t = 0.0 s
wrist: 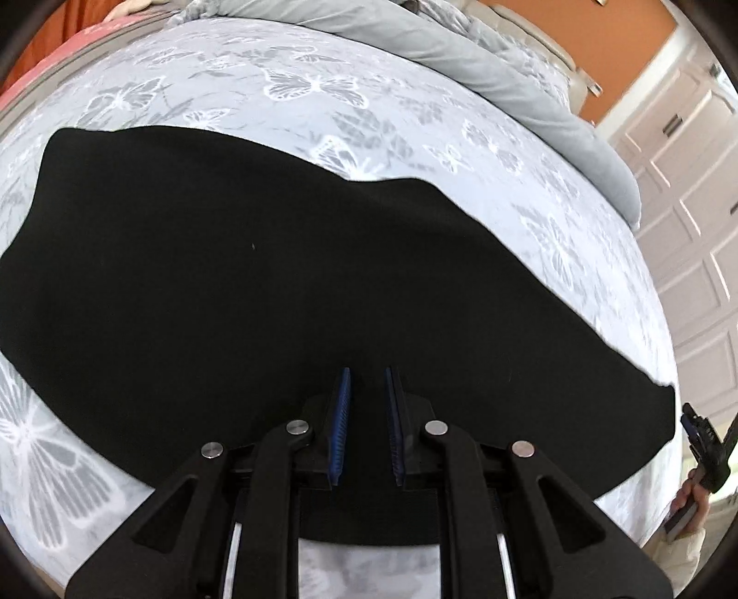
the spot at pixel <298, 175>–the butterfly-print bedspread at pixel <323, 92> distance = 215 millimetres
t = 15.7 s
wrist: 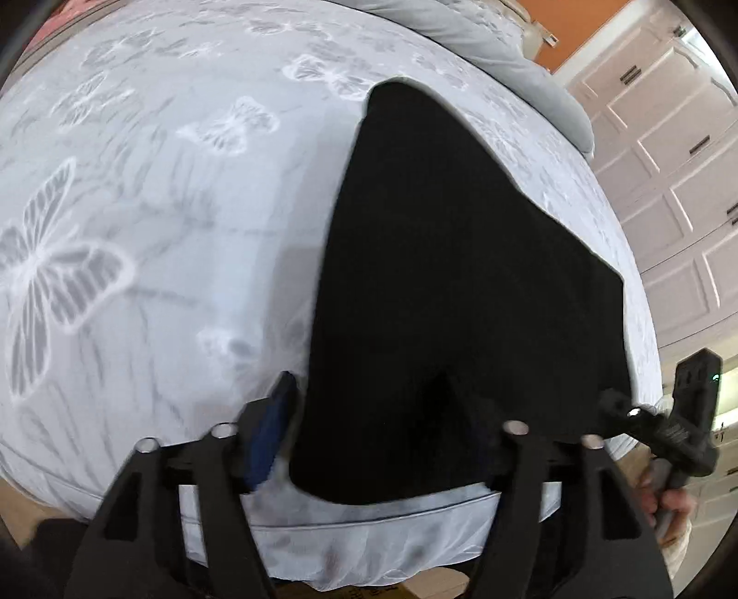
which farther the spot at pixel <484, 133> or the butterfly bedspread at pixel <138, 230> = the spot at pixel <484, 133>
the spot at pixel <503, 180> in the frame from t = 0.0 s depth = 338 millimetres
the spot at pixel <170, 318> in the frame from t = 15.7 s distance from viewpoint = 111 millimetres
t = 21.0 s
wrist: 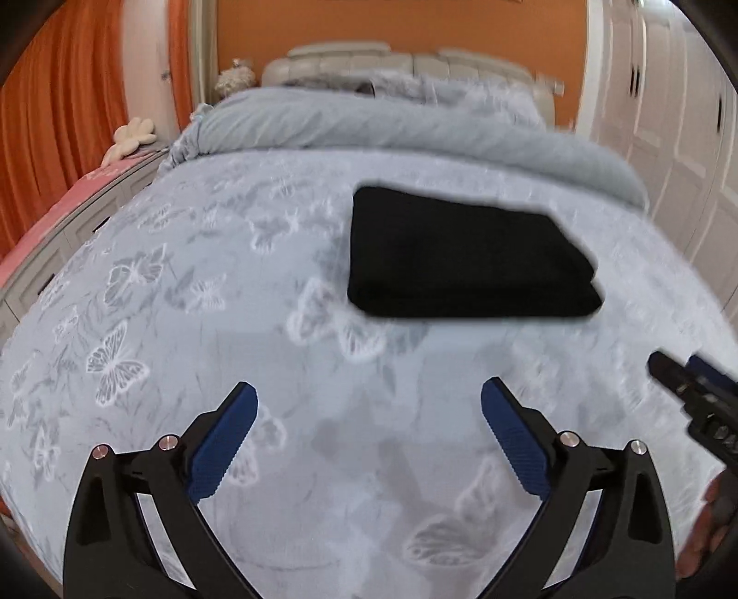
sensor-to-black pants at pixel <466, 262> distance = 279 millimetres
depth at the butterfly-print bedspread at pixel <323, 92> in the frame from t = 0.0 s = 294 millimetres
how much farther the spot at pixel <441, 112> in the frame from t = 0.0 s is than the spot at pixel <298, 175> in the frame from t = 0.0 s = 209 millimetres
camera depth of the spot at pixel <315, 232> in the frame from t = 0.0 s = 167 millimetres
